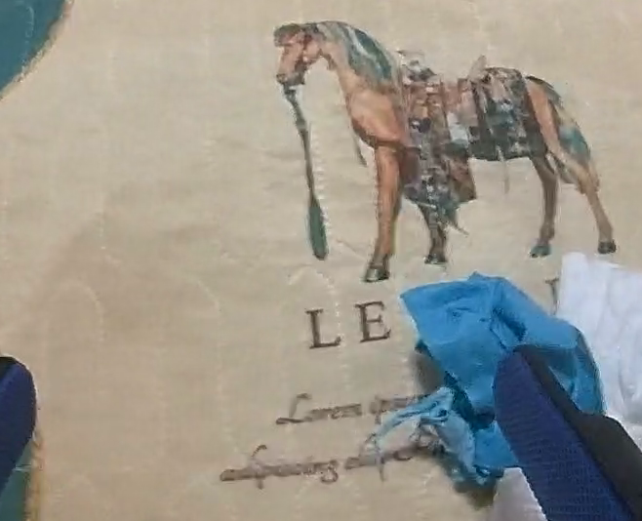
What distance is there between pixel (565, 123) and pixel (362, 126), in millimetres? About 82 millimetres.
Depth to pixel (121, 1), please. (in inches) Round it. Roughly 9 inches.
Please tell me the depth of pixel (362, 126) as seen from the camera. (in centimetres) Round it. It's 21 centimetres away.
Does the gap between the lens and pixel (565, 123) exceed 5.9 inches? yep
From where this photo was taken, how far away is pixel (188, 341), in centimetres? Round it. About 18 centimetres from the camera.
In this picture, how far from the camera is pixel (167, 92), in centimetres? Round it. Somewhere near 21 centimetres.
